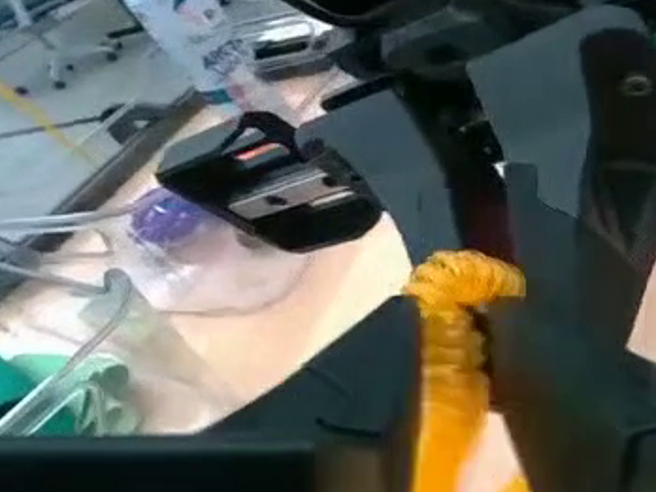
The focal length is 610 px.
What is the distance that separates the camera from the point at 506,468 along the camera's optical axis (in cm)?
25.0

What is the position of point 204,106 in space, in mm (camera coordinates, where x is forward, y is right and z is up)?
(628, -124, 142)

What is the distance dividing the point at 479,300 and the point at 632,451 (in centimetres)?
5.1

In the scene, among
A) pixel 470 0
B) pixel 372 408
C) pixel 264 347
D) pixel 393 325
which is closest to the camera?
pixel 372 408

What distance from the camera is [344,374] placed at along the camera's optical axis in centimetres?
7.1

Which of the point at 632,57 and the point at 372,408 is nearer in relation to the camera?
the point at 372,408

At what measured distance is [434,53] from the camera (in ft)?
0.438

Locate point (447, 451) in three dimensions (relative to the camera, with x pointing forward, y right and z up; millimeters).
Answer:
(102, 20, -34)

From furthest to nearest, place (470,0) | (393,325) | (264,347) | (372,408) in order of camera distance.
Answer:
(264,347)
(470,0)
(393,325)
(372,408)

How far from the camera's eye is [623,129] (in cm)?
12.8

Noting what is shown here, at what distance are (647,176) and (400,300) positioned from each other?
74mm

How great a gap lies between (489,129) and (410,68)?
0.023 m

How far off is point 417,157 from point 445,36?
0.091ft

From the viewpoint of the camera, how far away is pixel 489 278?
105 millimetres

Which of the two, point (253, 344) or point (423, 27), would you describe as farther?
point (253, 344)

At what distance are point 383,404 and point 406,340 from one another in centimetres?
2.0

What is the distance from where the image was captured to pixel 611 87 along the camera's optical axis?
123mm

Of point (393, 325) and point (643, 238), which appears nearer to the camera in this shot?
point (393, 325)

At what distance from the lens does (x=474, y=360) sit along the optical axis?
102mm

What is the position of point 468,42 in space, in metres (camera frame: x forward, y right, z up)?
(0.130, 0.031, 0.045)

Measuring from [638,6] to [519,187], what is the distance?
0.051 metres

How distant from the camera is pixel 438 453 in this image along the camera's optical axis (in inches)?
4.00

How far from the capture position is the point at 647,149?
131 mm
